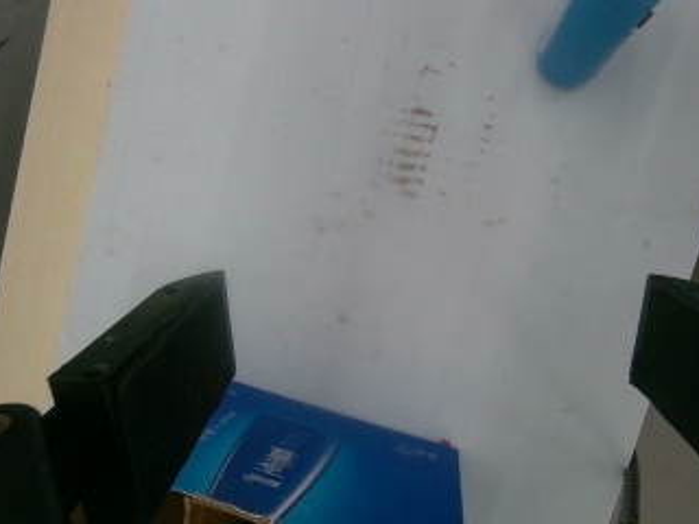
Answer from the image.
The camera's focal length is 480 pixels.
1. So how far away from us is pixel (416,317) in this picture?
Approx. 39 centimeters.
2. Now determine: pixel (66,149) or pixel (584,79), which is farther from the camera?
Pixel (66,149).
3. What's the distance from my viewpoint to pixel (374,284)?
Approx. 40 centimeters.
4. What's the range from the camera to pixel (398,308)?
Approx. 39 centimeters.
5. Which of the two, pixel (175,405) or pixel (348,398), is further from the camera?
Pixel (348,398).
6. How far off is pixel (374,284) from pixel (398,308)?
Approx. 3 centimeters.
